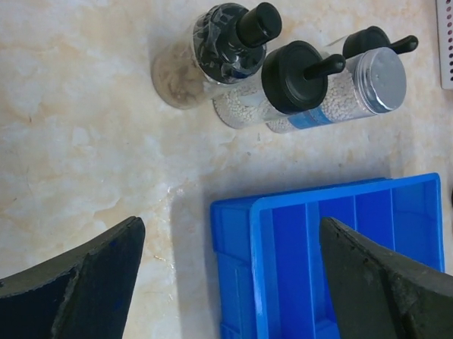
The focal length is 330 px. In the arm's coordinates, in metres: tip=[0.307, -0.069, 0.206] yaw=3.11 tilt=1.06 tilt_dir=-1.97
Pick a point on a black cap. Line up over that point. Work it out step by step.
Black cap: at (294, 94)
Where the gripper would land: (122, 216)
Offset right in the image: about 0.116 m
Offset up in the image: about 0.108 m
Image right, in the arm's axes = (cos(yaw), sin(yaw)) = (cos(3.11), sin(3.11)) = (-1.000, 0.032)
Image up, in the arm's axes = (-sin(yaw), cos(yaw)) = (-0.032, -1.000)
Move = offset right * image right + offset up * image up = 0.116 * (-1.000, 0.032) + 0.108 * (-0.032, -1.000) = (-0.119, -0.104) m
Target = tip + move = (0.307, -0.069) + (-0.119, -0.104) = (0.188, -0.173) m
Distance to move = sqrt((-0.119)^2 + (-0.104)^2) = 0.158 m
Lined up before the move (within 0.02 m)? 0.158 >= 0.02, so no
